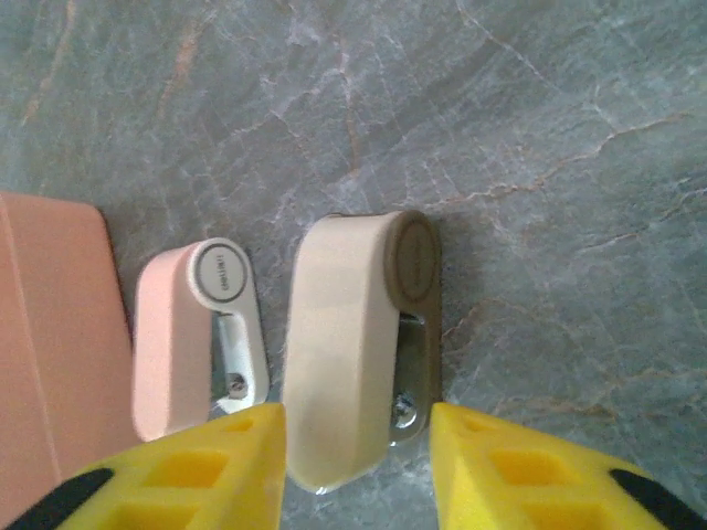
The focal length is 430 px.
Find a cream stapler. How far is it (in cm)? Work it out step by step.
Pixel: (336, 354)
Endpoints: (361, 215), (361, 475)
Span in pixels = 475 − 215 = 260 px
Physical span ≈ 5.9 cm
Depth = focal length × physical span / span in pixels = 430 × 5.9 / 260 = 9.8 cm
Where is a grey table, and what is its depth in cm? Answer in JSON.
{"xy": [551, 166], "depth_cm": 10.0}
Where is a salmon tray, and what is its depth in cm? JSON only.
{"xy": [44, 331], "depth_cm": 18.5}
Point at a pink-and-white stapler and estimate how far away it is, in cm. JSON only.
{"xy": [170, 331], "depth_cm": 13.4}
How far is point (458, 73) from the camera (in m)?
0.11
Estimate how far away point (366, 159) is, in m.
0.13
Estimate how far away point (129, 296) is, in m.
0.22
